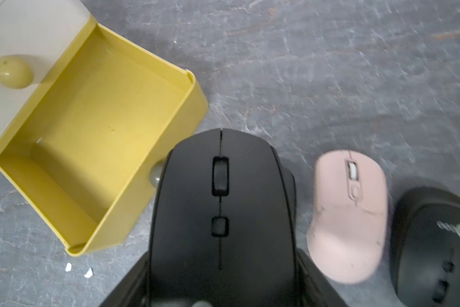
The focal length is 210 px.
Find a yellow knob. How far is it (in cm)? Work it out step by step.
Location: (11, 69)
Endpoints: (12, 55), (12, 88)
Size in the image = 88 - 55 = 33 px
True size ≈ 2.9 cm
Depth = focal length · true size / size in the image = 210 · 2.9 / 33 = 18.5 cm
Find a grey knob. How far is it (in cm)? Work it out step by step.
Location: (152, 178)
Endpoints: (152, 185), (158, 162)
Size in the image = √((158 - 152)² + (185 - 162)²) = 24 px
True size ≈ 2.4 cm
Depth = focal length · true size / size in the image = 210 · 2.4 / 24 = 21.0 cm
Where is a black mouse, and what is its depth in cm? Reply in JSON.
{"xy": [440, 235], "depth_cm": 16.3}
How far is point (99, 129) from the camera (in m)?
0.286
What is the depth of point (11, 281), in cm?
25.9
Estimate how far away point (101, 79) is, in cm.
31.1
